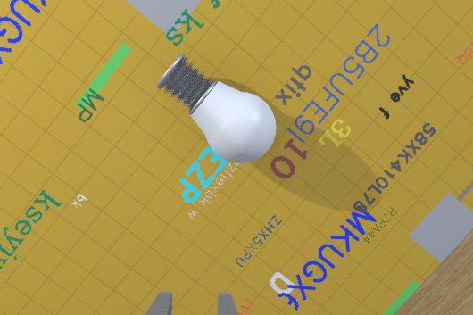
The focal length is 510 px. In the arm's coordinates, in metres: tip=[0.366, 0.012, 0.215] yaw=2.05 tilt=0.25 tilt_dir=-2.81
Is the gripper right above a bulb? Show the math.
Bulb: pixel (222, 113)
Spot straight below the gripper: (204, 177)
Offset right in the picture ~ 0.010 m
Offset up in the picture ~ 0.045 m
Picture right, in the arm's axes = (cos(yaw), sin(yaw)) = (cos(2.05), sin(2.05)) = (-0.461, 0.887)
Picture up, in the arm's axes = (-sin(yaw), cos(yaw)) = (-0.887, -0.461)
Move = offset right * picture right + offset up * picture up = 0.010 * (-0.461, 0.887) + 0.045 * (-0.887, -0.461) = (-0.045, -0.012) m
New position = tip + move = (0.366, 0.012) + (-0.045, -0.012) = (0.321, 0.000) m
Distance to move = sqrt((-0.045)**2 + (-0.012)**2) = 0.047 m
Lined up (within 0.02 m)? 0.047 >= 0.02, so no
